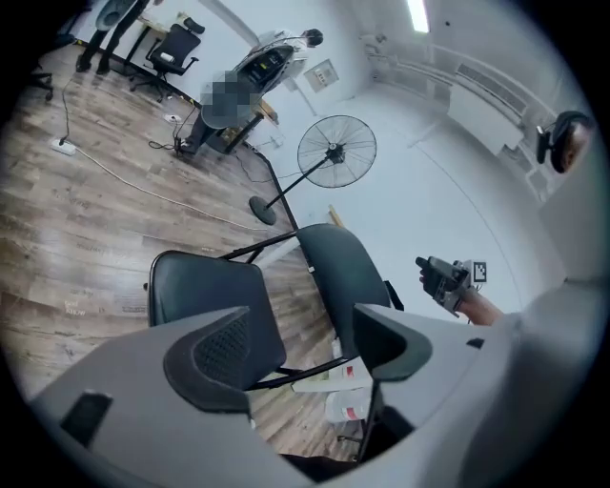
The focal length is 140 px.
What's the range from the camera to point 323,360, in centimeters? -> Around 111.6 cm
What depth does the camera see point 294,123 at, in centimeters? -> Around 247.7 cm
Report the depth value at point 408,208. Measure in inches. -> Around 58.2 in
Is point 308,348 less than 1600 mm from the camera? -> Yes
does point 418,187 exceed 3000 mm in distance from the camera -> No
